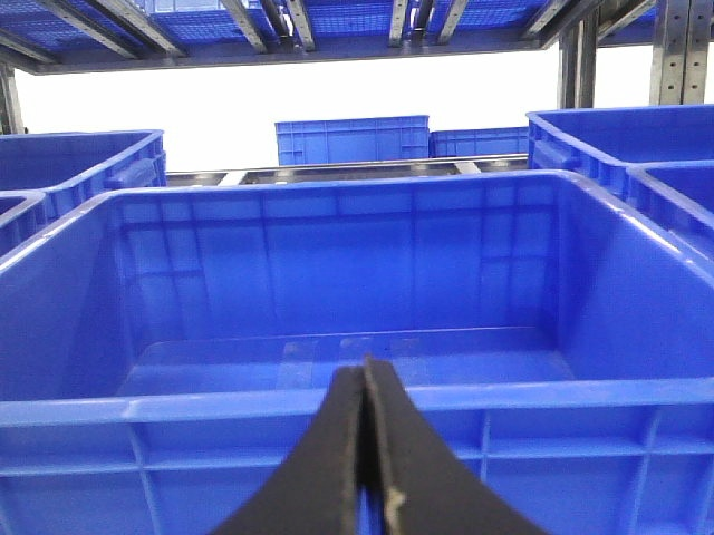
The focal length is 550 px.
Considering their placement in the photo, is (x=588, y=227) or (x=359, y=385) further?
(x=588, y=227)

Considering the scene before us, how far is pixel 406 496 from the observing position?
6.9cm

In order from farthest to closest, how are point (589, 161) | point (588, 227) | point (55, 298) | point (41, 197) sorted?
1. point (589, 161)
2. point (41, 197)
3. point (588, 227)
4. point (55, 298)

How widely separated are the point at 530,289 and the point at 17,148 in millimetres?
749

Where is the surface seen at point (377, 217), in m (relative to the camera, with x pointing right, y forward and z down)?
(0.022, 0.509, -0.034)

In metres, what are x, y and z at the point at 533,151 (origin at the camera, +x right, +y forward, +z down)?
(0.250, 0.765, -0.144)

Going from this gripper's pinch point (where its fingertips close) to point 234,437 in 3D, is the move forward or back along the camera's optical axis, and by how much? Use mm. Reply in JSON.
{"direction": "forward", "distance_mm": 103}

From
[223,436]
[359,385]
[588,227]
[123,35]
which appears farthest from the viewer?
[123,35]

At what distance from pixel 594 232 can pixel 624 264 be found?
0.05 m

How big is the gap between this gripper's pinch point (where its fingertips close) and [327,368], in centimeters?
40.1

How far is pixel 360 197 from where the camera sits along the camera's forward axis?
501 mm

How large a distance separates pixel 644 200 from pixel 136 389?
0.47 metres

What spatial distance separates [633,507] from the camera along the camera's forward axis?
228mm

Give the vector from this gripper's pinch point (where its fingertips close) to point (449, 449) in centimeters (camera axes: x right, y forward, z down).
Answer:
(1.1, -3.5, -0.3)

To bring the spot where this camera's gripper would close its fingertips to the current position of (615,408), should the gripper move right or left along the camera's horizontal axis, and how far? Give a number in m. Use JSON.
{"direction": "right", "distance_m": 0.097}

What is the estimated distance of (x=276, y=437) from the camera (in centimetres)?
21.8

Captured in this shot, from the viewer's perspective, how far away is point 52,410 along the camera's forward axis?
21.3 centimetres

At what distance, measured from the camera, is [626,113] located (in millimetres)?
809

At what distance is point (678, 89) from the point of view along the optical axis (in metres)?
1.35

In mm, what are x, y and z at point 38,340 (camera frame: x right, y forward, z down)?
(-214, 377, 58)

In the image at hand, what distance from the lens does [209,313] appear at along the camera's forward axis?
21.58 inches

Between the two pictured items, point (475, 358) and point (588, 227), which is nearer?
point (588, 227)

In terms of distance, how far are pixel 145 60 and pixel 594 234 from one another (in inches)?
82.19

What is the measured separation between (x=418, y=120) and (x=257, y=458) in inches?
56.45

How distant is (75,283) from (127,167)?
278mm

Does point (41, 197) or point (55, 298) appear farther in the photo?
point (41, 197)

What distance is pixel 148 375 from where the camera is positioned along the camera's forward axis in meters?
0.51
